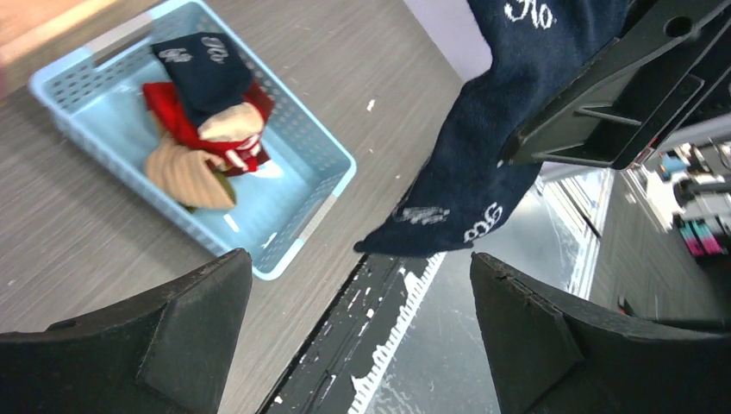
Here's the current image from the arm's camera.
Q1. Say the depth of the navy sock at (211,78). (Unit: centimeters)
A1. It's about 41.6 centimeters away.

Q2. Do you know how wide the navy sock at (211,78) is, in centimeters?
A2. Approximately 8.0 centimeters.

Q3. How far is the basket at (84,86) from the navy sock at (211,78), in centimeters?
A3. It comes to 12.7 centimeters.

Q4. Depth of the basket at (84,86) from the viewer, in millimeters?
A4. About 387 millimeters.

